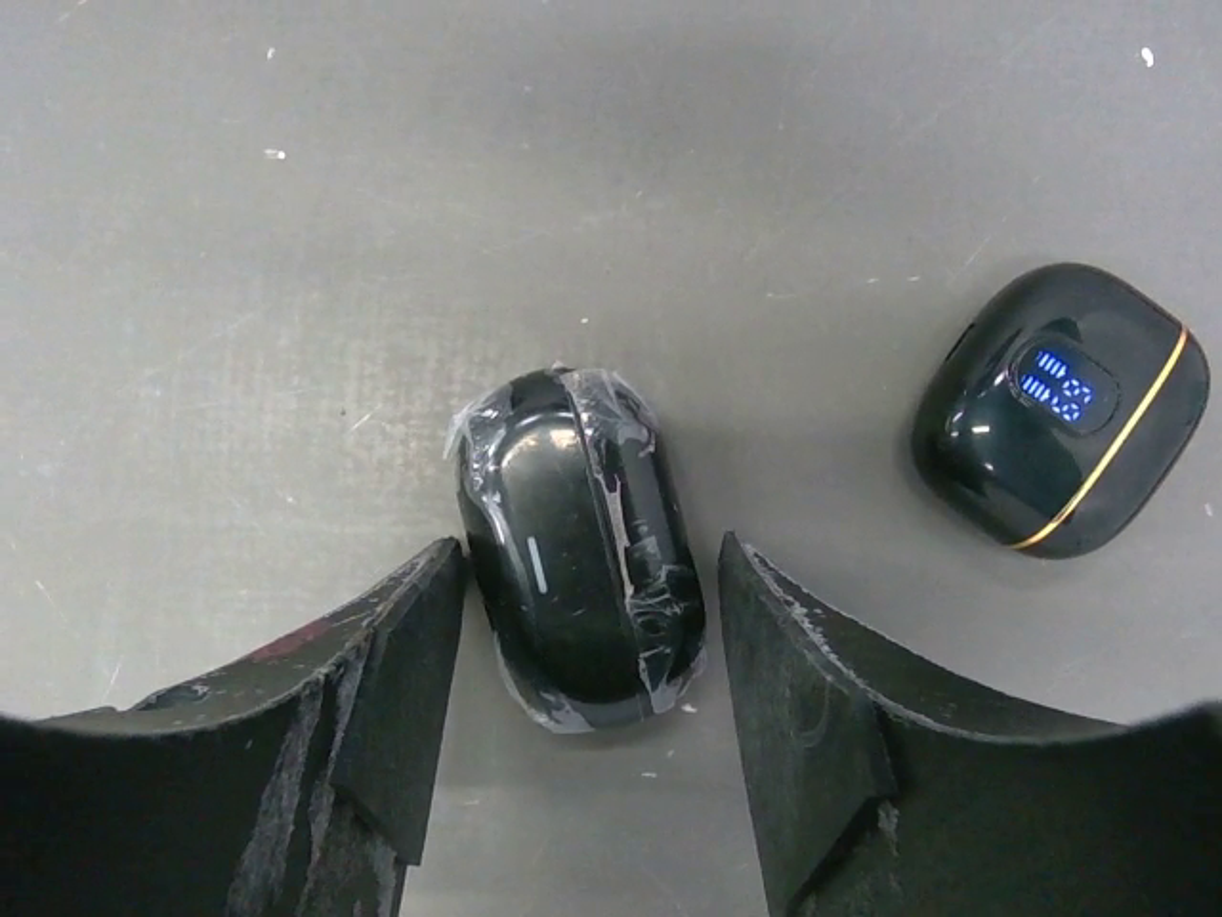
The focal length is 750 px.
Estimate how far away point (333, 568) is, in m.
0.152
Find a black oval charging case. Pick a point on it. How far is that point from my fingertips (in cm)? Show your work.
Where the fingertips would meet: at (592, 566), depth: about 14.9 cm
Black oval charging case: at (1062, 405), depth: about 13.3 cm
Ahead = object depth - fingertip depth = 13.3 - 14.9 = -1.6 cm
Right of the fingertips: about 8.5 cm
Down from the fingertips: about -3.1 cm
Distance = sqrt(ahead^2 + right^2 + down^2) = sqrt((-1.6)^2 + 8.5^2 + (-3.1)^2) = 9.2 cm
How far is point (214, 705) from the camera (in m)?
0.073
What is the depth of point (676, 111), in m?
0.156
